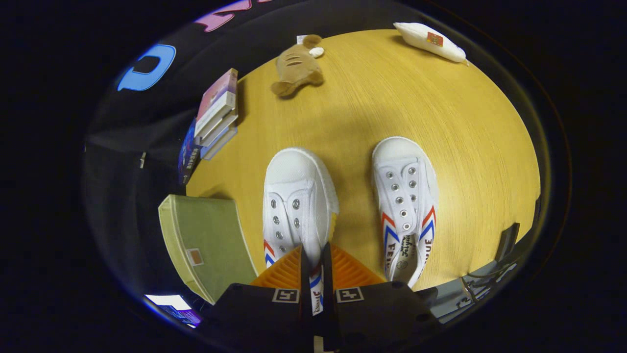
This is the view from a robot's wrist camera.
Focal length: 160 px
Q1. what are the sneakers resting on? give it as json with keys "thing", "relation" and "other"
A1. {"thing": "white sneakers", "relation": "on", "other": "wooden surface"}

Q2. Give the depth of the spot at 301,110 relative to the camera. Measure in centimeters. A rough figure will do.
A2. approximately 30cm

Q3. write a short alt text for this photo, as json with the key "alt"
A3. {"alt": "fisheye view of a pair of white sneakers on a wooden surface, with a green box and a stack of books off to the left"}

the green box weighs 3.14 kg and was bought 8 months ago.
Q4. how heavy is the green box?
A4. 3.14 kg

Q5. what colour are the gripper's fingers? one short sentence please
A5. the gripper's fingers are orange.

